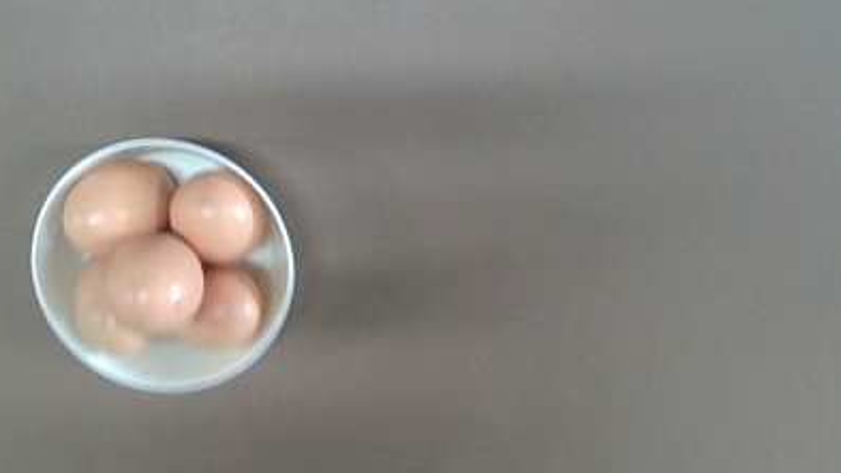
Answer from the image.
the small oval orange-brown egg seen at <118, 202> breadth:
3.3 cm
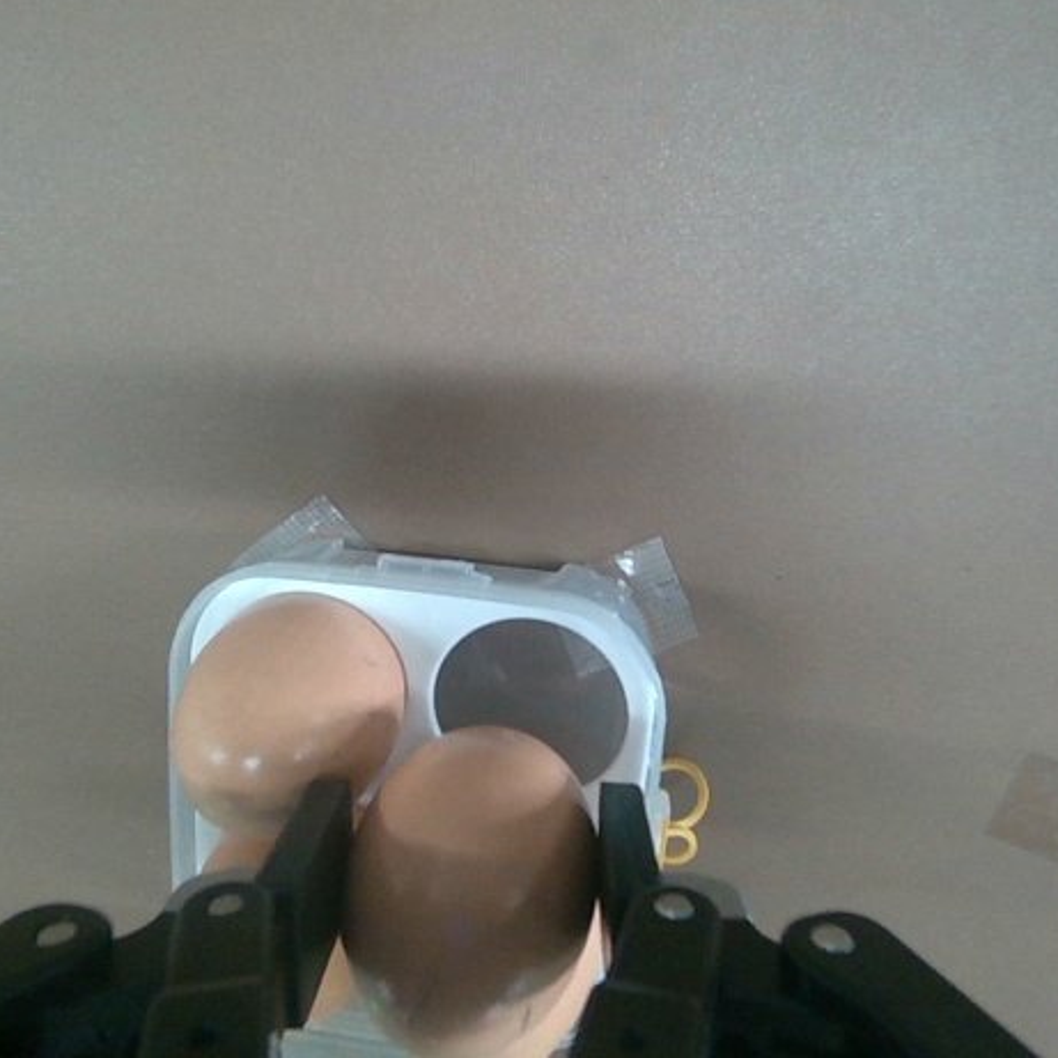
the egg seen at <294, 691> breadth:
4.4 cm
